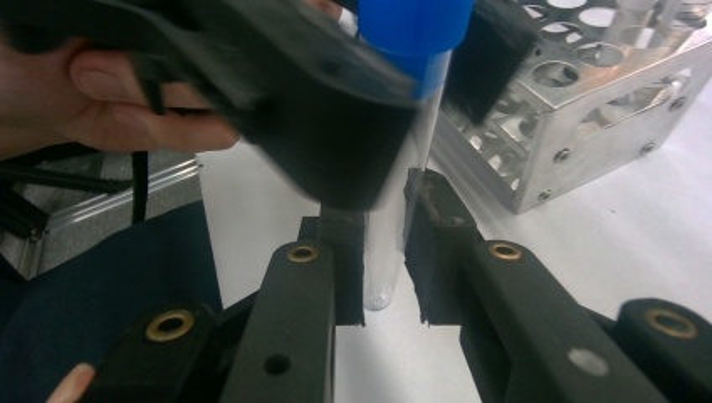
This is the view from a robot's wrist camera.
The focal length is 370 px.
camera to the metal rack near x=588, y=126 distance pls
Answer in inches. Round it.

7 in

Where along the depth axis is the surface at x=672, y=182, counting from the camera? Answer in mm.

200 mm

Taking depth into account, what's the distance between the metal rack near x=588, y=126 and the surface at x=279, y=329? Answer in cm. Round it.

17 cm

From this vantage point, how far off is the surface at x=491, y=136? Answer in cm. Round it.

20 cm

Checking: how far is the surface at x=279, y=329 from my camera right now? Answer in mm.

55 mm

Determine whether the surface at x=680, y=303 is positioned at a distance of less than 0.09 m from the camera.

nope

